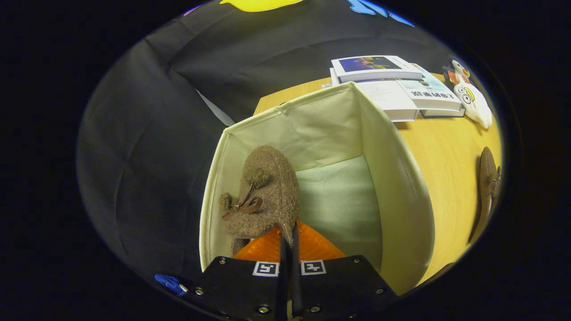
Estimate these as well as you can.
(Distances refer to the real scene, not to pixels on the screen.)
Prompt: How far do you reckon point 375,220 is from point 329,256? A rough figure will do. Write numbers in words.
Response: fifteen centimetres

Prompt: distance camera point 213,221
A rough figure will do. Write numbers in words.
Response: thirteen centimetres

Prompt: Based on this photo, what's the distance between point 264,202 and point 366,206? A rough figure will do. Write numbers in words.
Response: sixteen centimetres

Prompt: Check if point 329,256 is closer to camera than point 375,220. Return a boolean.
Response: true

Prompt: Camera distance of point 411,137? A rough figure will do. Write numbers in words.
Response: twenty-one centimetres

Prompt: Please tell me the depth of point 366,206 as seen from the camera. A rough figure will do. Write numbers in words.
Response: nineteen centimetres

